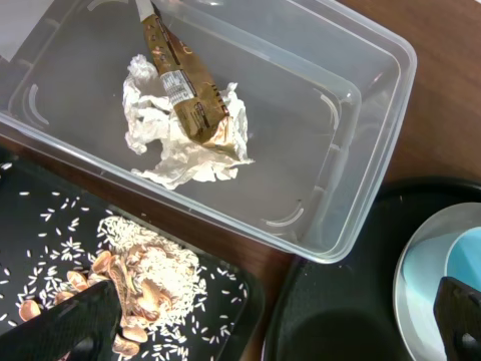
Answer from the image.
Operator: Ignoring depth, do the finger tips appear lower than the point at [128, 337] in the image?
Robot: no
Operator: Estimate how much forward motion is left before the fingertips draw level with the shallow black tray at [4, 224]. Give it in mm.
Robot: 156 millimeters
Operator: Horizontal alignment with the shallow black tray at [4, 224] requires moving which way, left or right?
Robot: left
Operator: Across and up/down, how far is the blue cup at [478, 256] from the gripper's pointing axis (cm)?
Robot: right 17.4 centimeters, down 11.2 centimeters
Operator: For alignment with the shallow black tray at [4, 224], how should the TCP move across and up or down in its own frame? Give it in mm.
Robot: left 232 millimeters, down 79 millimeters
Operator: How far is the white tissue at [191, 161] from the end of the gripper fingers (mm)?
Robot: 189 millimeters
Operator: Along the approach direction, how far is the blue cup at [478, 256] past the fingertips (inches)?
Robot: 6.1 inches
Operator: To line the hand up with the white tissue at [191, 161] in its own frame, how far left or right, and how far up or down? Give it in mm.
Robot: left 71 millimeters, down 30 millimeters
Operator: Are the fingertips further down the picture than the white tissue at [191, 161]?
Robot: yes
